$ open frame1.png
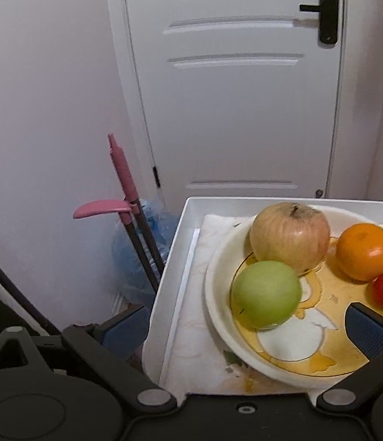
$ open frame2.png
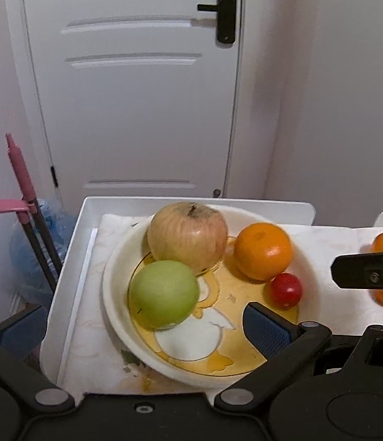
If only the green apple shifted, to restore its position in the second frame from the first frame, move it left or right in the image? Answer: left
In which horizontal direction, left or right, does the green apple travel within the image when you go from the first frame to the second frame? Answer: left
